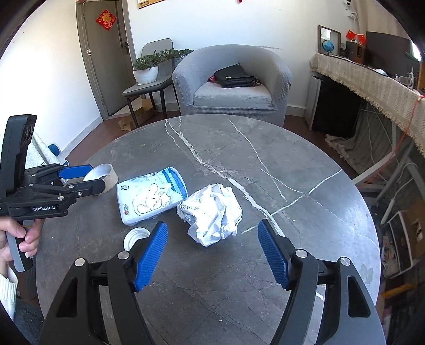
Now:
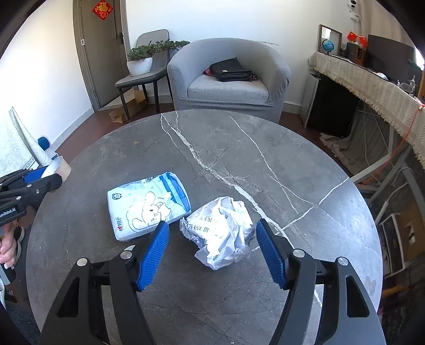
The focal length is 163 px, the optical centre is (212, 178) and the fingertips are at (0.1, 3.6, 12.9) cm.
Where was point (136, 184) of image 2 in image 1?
[142, 178]
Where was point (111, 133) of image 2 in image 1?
[120, 137]
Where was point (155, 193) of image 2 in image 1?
[158, 184]
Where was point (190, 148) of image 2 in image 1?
[191, 148]
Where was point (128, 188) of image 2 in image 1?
[135, 181]
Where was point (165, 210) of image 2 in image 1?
[165, 197]
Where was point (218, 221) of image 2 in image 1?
[207, 202]
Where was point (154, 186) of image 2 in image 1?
[157, 179]
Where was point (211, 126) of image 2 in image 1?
[212, 128]
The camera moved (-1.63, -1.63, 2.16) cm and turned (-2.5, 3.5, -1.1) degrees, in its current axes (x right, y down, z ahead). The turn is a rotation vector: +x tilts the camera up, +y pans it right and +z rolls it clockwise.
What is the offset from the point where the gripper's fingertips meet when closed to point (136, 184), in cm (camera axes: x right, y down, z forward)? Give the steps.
Match in image 1: (142, 178)
Lens distortion: small
Without the rotation = (142, 178) rotated by (2.5, -3.5, 1.1) degrees = (130, 169)
Shift in y = 169 − 184 = -15 px
Pixels from centre = 169 − 178 = -9 px
Depth = (focal length × move down − pixels from centre × move ahead) / shift = (163 × (-1.63) − (-9) × 2.16) / (-15) = (-265.69 − (-19.44)) / (-15) = -246.25 / (-15) = 16.4 cm
Right of the camera ≈ -8.2 cm
Down from the camera ≈ 0.6 cm
From the fingertips = (right, down, depth) − fingertips = (-8.2, 0.6, 16.4) − (0.1, 3.6, 12.9) = (-8.3, -3.0, 3.5) cm
Between the fingers? no
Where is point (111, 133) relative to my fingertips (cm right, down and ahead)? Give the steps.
Match in image 1: (120, 137)
Lens distortion: too large to triangulate
Depth ≈ 26.1 cm
Right of the camera ≈ -19.4 cm
Down from the camera ≈ -8.8 cm
From the fingertips = (right, down, depth) − fingertips = (-19.4, -8.8, 26.1) − (0.1, 3.6, 12.9) = (-19.5, -12.4, 13.2) cm
Between the fingers? no
